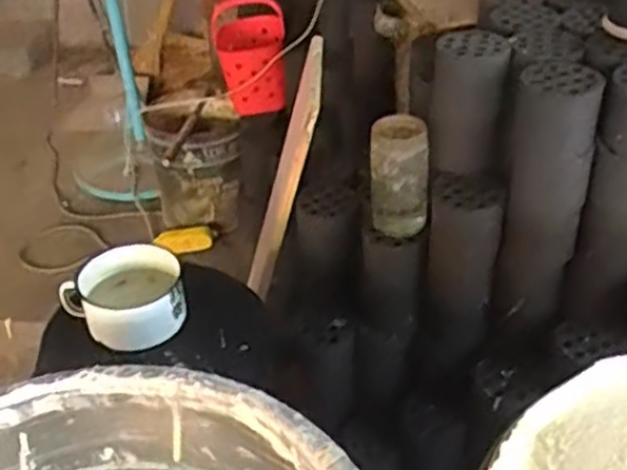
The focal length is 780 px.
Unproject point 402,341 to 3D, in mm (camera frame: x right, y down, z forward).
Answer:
(140, 170, 1236)

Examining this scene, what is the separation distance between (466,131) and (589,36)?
0.688 feet

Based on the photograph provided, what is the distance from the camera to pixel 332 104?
1.739 m

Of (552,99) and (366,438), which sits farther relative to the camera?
(366,438)

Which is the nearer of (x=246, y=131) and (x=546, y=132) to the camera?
(x=546, y=132)

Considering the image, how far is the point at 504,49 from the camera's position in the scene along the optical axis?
1068 mm

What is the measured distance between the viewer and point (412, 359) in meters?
1.232

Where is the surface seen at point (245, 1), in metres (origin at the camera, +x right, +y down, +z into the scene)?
(-0.184, -0.626, 2.082)

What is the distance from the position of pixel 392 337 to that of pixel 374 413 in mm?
132

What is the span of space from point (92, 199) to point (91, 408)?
1.531 m

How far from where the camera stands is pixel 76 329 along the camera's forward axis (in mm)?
1120

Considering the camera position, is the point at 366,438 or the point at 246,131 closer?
the point at 366,438

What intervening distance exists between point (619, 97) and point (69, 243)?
1.668 meters

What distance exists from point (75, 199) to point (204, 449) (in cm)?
155.7

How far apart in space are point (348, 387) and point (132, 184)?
130.4 centimetres

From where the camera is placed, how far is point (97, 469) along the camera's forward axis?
0.919 m

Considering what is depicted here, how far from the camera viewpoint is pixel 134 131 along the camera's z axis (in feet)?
7.807

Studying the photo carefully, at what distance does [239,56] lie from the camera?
6.311 feet

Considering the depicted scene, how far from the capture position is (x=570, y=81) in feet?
3.204

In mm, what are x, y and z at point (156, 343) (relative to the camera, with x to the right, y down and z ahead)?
(-219, 151, 1082)

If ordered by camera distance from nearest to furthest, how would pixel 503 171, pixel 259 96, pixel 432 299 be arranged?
1. pixel 503 171
2. pixel 432 299
3. pixel 259 96

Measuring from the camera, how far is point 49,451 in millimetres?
890

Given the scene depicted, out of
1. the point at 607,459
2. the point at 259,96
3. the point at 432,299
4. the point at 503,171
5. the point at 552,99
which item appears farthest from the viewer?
the point at 259,96
